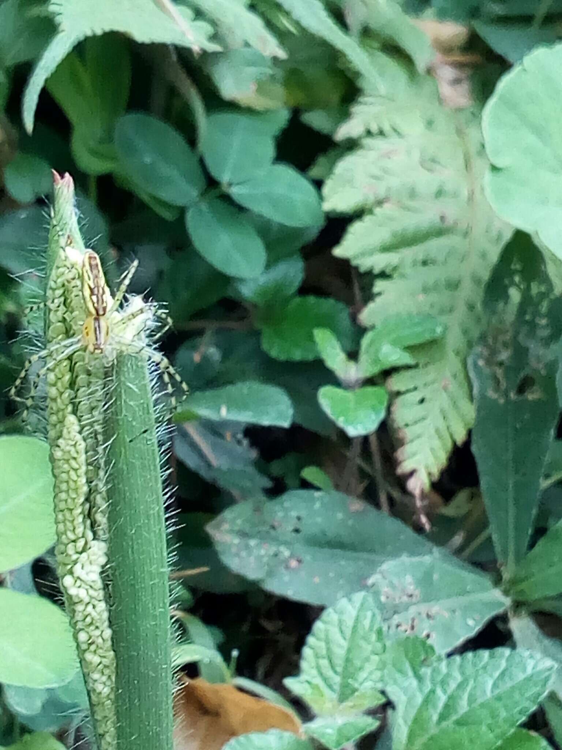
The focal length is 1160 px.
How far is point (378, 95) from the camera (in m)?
0.257
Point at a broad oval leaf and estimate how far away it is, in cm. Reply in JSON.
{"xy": [310, 544], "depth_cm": 23.7}
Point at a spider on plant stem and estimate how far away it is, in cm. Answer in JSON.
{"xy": [104, 331], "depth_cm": 15.5}
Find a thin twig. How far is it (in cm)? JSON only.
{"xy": [378, 472], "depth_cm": 26.0}
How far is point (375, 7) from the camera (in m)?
0.255
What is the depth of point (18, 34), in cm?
22.5
